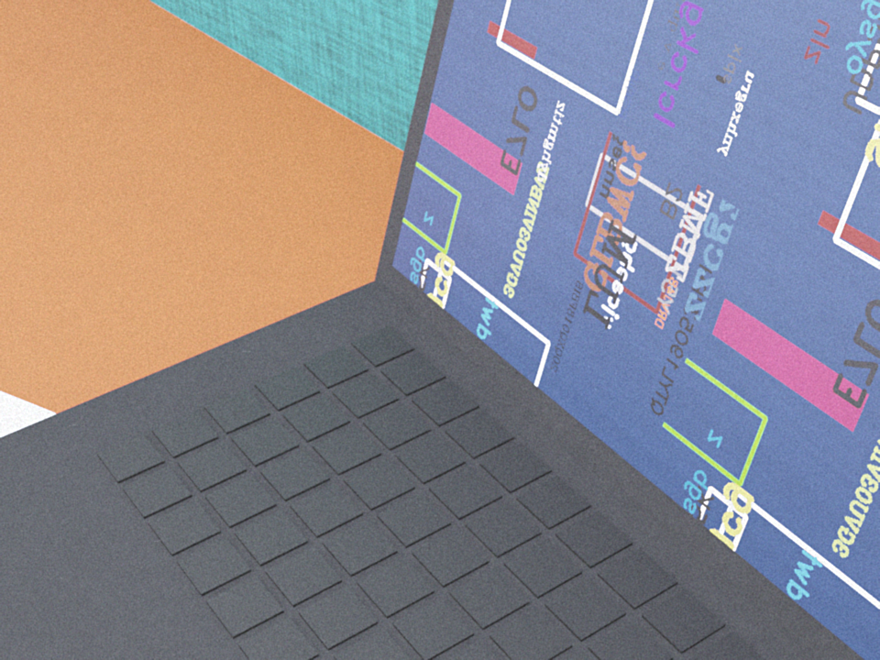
From the viewpoint of this photo, the spot at (484, 190) is 46 cm away.
Between the spot at (692, 402) and the spot at (432, 47), the one more in the foreground is the spot at (692, 402).
The spot at (13, 518) has a depth from the camera of 42 cm.
In this image, the depth of the spot at (797, 619) is roughly 37 cm.
The camera is separated from the spot at (613, 29) by 40 cm.
